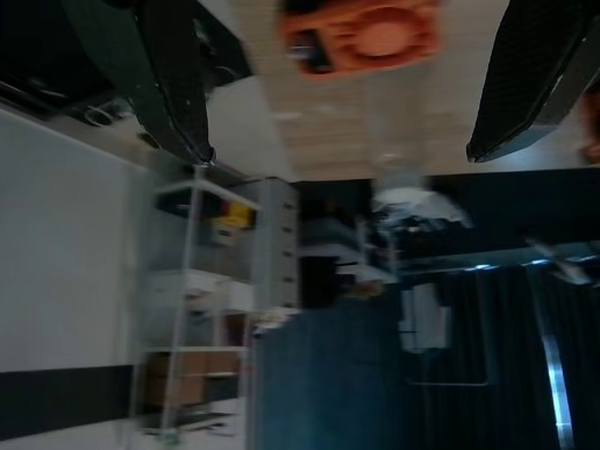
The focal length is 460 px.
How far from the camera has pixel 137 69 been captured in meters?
0.071

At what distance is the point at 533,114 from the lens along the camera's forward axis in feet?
0.260

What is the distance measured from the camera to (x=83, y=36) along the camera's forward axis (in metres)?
0.067

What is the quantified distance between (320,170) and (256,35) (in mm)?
294

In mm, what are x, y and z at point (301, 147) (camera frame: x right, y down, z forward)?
(2, -92, 542)

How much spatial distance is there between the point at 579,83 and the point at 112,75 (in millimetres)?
75

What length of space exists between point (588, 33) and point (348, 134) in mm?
451

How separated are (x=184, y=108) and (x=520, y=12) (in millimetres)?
64

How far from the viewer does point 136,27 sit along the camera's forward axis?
65 millimetres

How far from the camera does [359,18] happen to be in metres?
0.207

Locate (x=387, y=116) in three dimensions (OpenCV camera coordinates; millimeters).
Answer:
(89, -110, 465)

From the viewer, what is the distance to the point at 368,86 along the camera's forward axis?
0.414m

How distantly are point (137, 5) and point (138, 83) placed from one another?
0.013 m

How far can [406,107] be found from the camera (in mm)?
449

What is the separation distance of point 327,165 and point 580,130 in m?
0.297

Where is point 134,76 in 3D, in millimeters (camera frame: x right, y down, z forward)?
(-26, -24, 72)

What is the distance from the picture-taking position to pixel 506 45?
0.087 meters

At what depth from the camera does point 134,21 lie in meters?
0.064
